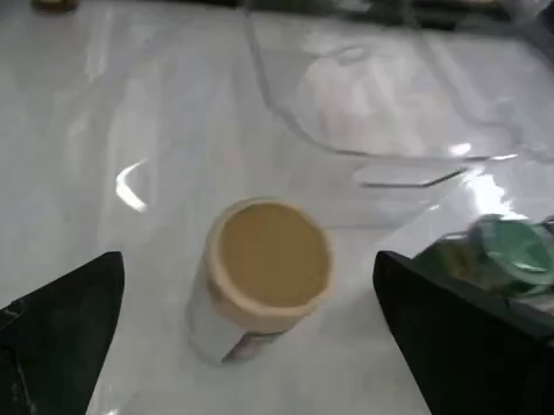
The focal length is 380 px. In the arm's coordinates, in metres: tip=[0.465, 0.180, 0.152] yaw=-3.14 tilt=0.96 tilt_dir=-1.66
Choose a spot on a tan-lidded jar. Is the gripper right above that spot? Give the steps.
Tan-lidded jar: at (264, 267)
Where the gripper would land: (206, 378)
Gap right in the image ≈ 0.014 m
Gap up in the image ≈ 0.024 m
Image right, in the arm's axes = (cos(yaw), sin(yaw)) = (cos(-3.14), sin(-3.14)) = (-1.000, -0.002)
Image up, in the arm's axes = (-sin(yaw), cos(yaw)) = (0.002, -1.000)
Move = gap right × image right + gap up × image up = 0.014 × (-1.000, -0.002) + 0.024 × (0.002, -1.000) = (-0.014, -0.024) m
Target = tip + move = (0.465, 0.180) + (-0.014, -0.024) = (0.451, 0.156) m
Distance to move = √((-0.014)² + (-0.024)²) = 0.028 m
Lined up (within 0.02 m)? 0.028 ≥ 0.02, so no
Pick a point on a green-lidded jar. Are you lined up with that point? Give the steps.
Green-lidded jar: at (502, 256)
Where the gripper would land: (206, 378)
Gap right in the image ≈ 0.143 m
Gap up in the image ≈ 0.043 m
Image right, in the arm's axes = (cos(yaw), sin(yaw)) = (cos(-3.14), sin(-3.14)) = (-1.000, -0.002)
Image up, in the arm's axes = (-sin(yaw), cos(yaw)) = (0.002, -1.000)
Move = gap right × image right + gap up × image up = 0.143 × (-1.000, -0.002) + 0.043 × (0.002, -1.000) = (-0.143, -0.043) m
Target = tip + move = (0.465, 0.180) + (-0.143, -0.043) = (0.322, 0.137) m
Distance to move = √((-0.143)² + (-0.043)²) = 0.149 m
Lined up (within 0.02 m)? 0.149 ≥ 0.02, so no
